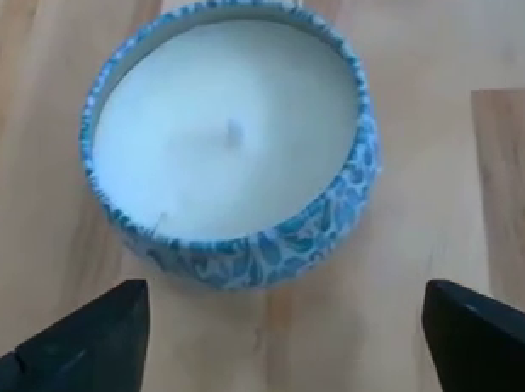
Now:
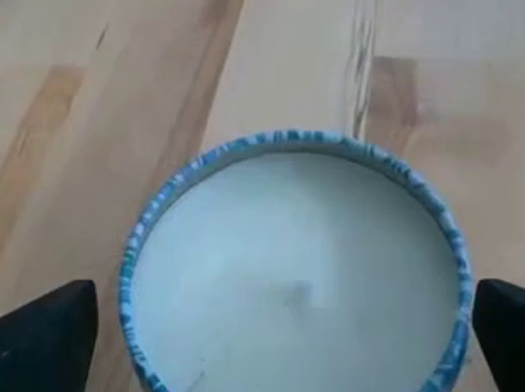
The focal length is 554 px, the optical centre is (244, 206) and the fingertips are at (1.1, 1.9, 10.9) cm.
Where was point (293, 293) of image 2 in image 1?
[228, 133]
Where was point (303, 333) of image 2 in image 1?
[242, 164]
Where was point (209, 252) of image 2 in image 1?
[161, 114]
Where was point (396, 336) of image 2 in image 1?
[317, 150]
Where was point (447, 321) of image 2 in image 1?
[350, 128]
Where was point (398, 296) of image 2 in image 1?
[319, 118]
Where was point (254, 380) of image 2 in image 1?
[203, 206]
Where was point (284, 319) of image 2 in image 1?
[227, 157]
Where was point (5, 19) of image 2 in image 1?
out of view
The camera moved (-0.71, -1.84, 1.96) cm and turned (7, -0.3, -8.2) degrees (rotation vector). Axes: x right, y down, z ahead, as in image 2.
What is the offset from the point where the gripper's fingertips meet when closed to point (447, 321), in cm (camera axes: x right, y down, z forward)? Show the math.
Match in image 1: (350, 128)
Lens distortion: small
Corrected for the turn = (350, 128) rotated by (-7, 0.3, 8.2) degrees = (357, 212)
Parallax in y = 212 − 321 = -109 px
Pixels from centre = 212 − 206 = 6 px
Depth = (focal length × move down − pixels from centre × move ahead) / parallax = (554 × (-1.84) − 6 × 1.96) / (-109) = (-1019.36 − 11.76) / (-109) = -1031.12 / (-109) = 9.5 cm
Right of the camera = (x − centre x) × depth / focal length = (447 − 244) × 9.5 / 554 = 3.5 cm
Down from the camera = (y − centre y) × depth / focal length = (321 − 206) × 9.5 / 554 = 2.0 cm
From the fingertips = (right, down, depth) − fingertips = (3.5, 2.0, 9.5) − (1.1, 1.9, 10.9) = (2.4, 0.1, -1.4) cm
Between the fingers? maybe
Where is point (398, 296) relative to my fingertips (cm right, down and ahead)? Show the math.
Match in image 1: (319, 118)
Lens distortion: small
Corrected for the turn = (319, 118) rotated by (-7, 0.3, 8.2) degrees = (328, 198)
Parallax in y = 198 − 296 = -98 px
Pixels from centre = 198 − 206 = -8 px
Depth = (focal length × move down − pixels from centre × move ahead) / parallax = (554 × (-1.84) − (-8) × 1.96) / (-98) = (-1019.36 − (-15.68)) / (-98) = -1003.68 / (-98) = 10.2 cm
Right of the camera = (x − centre x) × depth / focal length = (398 − 244) × 10.2 / 554 = 2.8 cm
Down from the camera = (y − centre y) × depth / focal length = (296 − 206) × 10.2 / 554 = 1.7 cm
From the fingertips = (right, down, depth) − fingertips = (2.8, 1.7, 10.2) − (1.1, 1.9, 10.9) = (1.7, -0.2, -0.7) cm
Between the fingers? yes
